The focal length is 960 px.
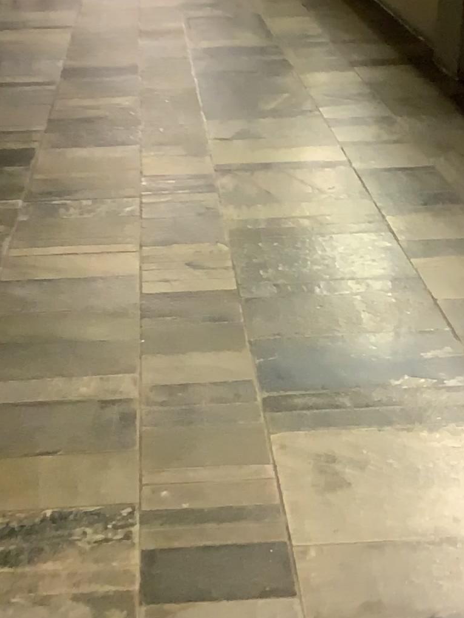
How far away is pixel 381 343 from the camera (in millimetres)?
2723

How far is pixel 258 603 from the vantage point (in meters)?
1.88

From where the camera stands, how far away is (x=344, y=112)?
4551mm

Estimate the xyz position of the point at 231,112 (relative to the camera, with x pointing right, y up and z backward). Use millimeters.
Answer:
(-3, 939, -4530)

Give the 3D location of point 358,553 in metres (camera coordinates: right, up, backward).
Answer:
(0.25, -0.48, -2.00)

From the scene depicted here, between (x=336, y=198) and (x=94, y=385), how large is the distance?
4.76 feet

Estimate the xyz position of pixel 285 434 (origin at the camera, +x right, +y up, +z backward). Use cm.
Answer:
(13, -30, -236)

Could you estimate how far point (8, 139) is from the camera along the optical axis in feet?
13.8

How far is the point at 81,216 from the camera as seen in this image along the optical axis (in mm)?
3488

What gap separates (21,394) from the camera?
251cm

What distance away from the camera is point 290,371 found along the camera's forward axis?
8.53 ft

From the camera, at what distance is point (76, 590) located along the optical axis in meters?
1.91

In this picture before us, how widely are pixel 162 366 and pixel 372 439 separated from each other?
60cm

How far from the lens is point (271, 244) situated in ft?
10.7
